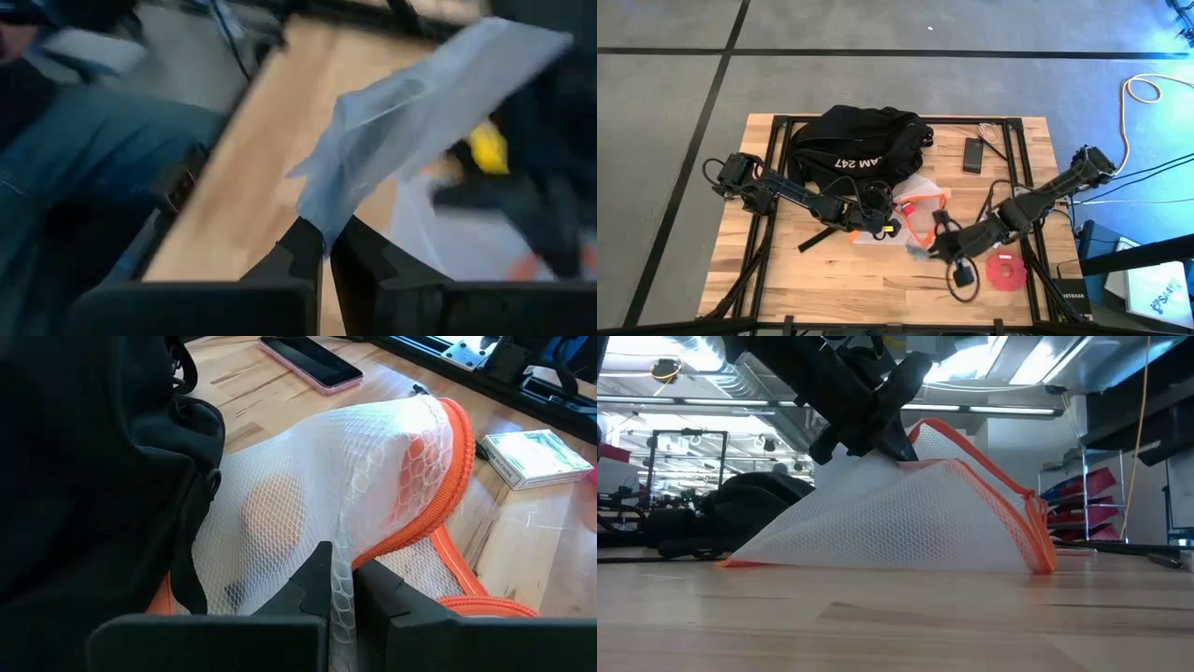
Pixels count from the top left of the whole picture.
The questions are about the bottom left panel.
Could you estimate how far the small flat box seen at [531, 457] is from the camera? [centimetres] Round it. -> 32 cm
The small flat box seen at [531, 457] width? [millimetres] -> 98 mm
